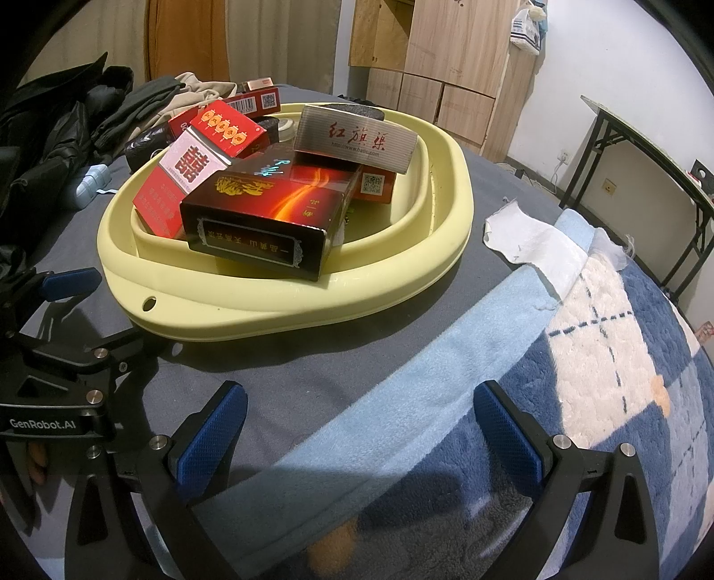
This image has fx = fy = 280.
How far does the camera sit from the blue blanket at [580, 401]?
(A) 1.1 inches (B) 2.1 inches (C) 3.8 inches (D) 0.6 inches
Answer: C
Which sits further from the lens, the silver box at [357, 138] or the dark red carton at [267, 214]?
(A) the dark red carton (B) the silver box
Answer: B
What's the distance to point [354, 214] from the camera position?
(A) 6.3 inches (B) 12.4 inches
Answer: A
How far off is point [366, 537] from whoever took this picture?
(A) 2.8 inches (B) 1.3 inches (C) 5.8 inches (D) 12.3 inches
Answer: A
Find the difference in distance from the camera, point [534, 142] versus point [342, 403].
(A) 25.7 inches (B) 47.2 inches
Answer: B
